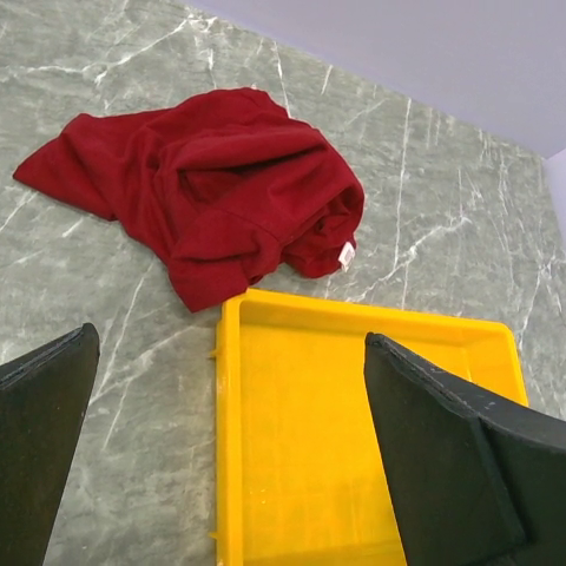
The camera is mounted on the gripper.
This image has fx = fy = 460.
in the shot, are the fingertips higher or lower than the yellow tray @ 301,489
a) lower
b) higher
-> b)
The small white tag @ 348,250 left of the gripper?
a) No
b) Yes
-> a)
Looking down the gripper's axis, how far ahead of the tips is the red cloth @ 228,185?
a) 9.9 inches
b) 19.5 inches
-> a)
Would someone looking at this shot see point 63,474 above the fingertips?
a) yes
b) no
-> b)
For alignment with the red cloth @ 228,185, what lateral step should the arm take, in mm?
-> 16 millimetres left.
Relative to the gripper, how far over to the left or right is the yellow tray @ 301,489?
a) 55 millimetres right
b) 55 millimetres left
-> a)
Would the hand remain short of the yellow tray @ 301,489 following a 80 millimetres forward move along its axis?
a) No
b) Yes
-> a)
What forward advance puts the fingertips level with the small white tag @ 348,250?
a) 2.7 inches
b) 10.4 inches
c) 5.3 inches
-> b)
